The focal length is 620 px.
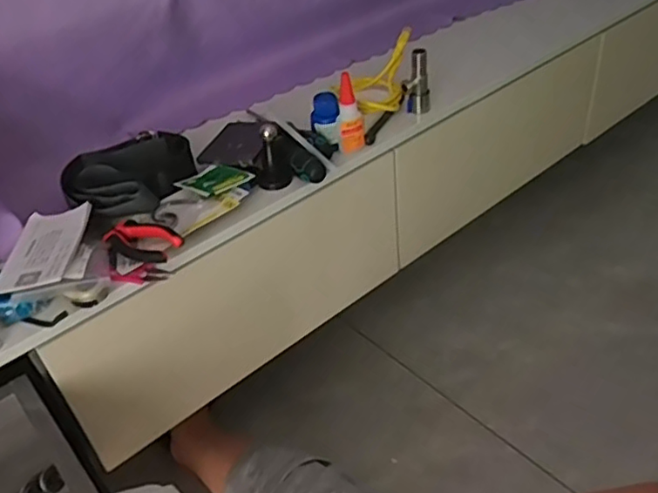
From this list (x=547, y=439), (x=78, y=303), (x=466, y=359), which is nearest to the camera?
(x=78, y=303)

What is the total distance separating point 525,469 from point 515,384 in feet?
0.504

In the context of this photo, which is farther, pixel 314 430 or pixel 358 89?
pixel 314 430

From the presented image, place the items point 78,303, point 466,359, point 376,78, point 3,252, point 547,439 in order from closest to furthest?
1. point 78,303
2. point 3,252
3. point 376,78
4. point 547,439
5. point 466,359

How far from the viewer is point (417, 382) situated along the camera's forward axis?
3.576ft

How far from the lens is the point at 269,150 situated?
2.442 ft

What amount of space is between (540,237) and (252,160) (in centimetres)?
80.9

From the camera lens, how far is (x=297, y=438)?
0.987 m

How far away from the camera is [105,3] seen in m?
0.742

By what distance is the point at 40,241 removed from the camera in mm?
650

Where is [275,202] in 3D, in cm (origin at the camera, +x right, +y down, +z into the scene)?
(-6.4, -5.3, 74.4)

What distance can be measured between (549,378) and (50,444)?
2.628 ft

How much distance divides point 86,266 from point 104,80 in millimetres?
300

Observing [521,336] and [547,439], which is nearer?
[547,439]

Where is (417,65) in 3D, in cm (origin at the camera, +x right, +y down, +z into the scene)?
(11.8, -24.0, 82.6)

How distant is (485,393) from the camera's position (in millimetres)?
1051

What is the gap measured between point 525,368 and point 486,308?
0.515 ft

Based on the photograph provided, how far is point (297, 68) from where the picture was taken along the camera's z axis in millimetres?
1012

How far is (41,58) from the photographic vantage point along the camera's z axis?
73.7 centimetres

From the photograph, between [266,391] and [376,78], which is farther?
[266,391]

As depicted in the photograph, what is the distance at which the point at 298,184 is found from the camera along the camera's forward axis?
0.751 m

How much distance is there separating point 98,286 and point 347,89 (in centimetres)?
36.3

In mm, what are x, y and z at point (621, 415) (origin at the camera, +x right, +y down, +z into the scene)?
(471, 273, 1005)
